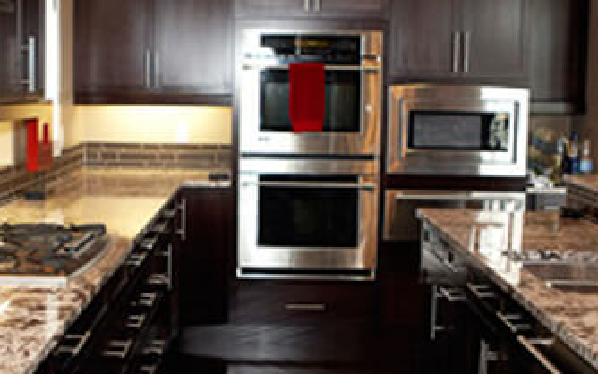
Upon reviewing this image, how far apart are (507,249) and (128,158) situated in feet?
10.1

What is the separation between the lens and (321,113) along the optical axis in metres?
5.02

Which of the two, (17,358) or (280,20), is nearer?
(17,358)

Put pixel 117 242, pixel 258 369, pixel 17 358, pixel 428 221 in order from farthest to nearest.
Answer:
pixel 258 369
pixel 428 221
pixel 117 242
pixel 17 358

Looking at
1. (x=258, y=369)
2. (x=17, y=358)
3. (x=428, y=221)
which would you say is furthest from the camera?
(x=258, y=369)

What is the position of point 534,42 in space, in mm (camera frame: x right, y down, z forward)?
(1359, -846, 5342)

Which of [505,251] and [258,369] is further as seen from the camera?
[258,369]

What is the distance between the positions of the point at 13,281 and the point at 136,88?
2955 millimetres

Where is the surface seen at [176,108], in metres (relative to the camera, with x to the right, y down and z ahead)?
(-0.78, -0.50, 5.60)

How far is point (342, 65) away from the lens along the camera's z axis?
502cm

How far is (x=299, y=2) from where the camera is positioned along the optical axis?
506 centimetres

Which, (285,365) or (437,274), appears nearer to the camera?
(437,274)

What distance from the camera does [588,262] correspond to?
3030mm

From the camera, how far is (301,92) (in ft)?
16.3

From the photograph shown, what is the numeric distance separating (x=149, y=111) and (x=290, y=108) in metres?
1.07

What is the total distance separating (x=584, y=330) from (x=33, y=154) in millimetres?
2797

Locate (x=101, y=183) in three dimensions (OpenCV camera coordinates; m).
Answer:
(-1.09, -0.02, 4.85)

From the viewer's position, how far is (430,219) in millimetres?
3770

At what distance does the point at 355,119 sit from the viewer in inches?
199

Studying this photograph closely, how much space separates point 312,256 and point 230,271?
474 millimetres

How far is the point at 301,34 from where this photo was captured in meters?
5.01

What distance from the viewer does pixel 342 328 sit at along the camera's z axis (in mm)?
5153

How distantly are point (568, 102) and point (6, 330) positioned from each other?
4147 mm
